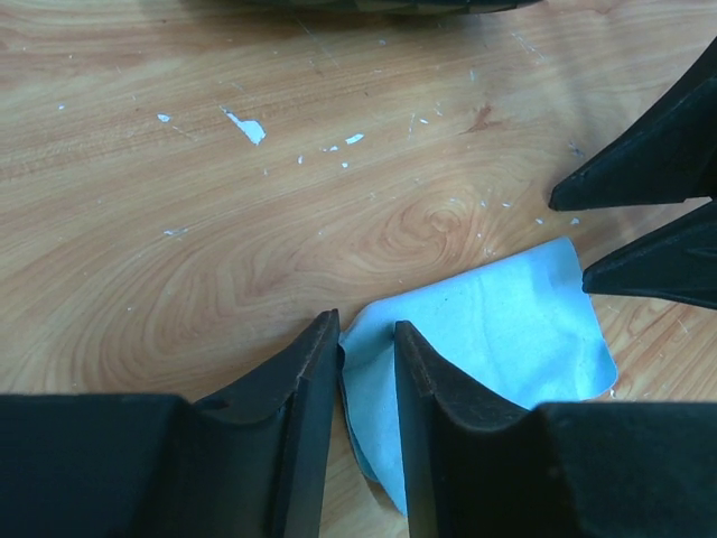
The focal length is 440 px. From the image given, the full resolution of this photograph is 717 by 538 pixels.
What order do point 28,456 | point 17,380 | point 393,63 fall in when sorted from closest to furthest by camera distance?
point 28,456 → point 17,380 → point 393,63

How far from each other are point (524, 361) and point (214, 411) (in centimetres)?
14.9

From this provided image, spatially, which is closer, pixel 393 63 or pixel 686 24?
pixel 393 63

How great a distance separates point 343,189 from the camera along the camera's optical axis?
16.9cm

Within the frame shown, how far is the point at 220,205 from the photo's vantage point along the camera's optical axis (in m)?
0.146

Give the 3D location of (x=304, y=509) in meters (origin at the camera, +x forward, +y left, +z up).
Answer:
(0.082, 0.012, -0.045)

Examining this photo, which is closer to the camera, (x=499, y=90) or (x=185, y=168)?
(x=185, y=168)

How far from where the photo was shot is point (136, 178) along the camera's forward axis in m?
0.136

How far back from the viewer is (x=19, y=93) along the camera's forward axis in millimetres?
128

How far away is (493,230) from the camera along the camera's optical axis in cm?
19.8

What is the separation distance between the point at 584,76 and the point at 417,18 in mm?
119

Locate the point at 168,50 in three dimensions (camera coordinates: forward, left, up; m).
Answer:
(0.151, 0.069, 0.077)

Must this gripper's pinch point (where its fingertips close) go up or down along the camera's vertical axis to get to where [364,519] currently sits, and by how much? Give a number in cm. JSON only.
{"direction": "down", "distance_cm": 6.2}

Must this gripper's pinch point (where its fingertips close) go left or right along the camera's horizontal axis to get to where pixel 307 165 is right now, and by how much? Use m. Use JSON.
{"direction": "left", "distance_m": 0.021}

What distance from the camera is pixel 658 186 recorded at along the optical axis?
0.207 m

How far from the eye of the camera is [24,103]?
0.419 ft

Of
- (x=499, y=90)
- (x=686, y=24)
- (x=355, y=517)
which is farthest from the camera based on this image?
(x=686, y=24)

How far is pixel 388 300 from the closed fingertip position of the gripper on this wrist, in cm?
1.8

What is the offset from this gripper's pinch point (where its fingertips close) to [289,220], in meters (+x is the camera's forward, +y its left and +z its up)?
(0.006, 0.026, 0.037)

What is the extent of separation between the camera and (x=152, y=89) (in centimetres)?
14.5

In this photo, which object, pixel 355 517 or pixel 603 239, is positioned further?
pixel 603 239

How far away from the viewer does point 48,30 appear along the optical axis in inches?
5.33

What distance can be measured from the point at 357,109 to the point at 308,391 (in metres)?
0.132

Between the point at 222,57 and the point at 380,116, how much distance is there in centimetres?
6.5

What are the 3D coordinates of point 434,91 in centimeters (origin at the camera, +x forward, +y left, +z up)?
(20.3, -3.2, 8.4)

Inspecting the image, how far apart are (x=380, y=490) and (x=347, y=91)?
153 mm

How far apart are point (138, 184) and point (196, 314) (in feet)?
0.147
